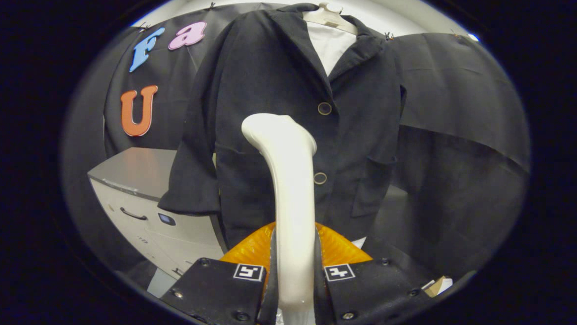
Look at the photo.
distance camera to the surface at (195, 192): 0.242 m
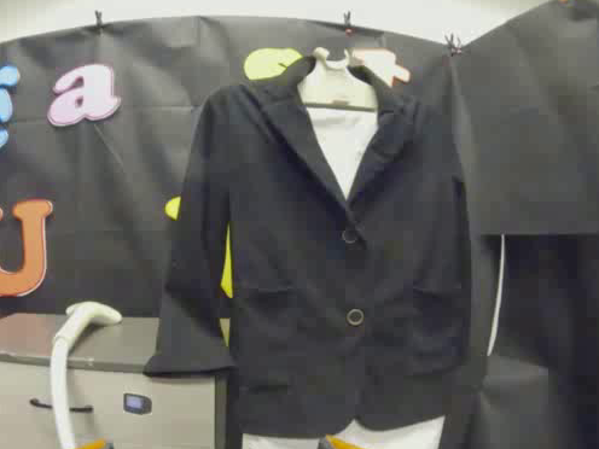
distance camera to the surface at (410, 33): 1.205 m
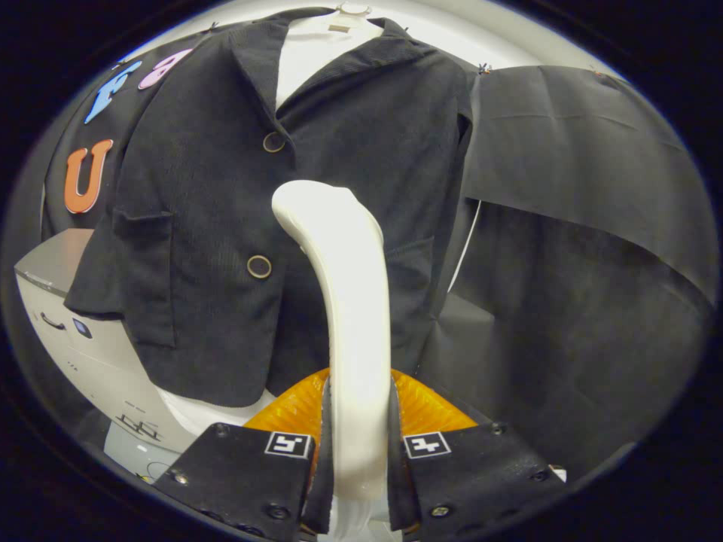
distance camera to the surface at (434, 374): 0.911 m
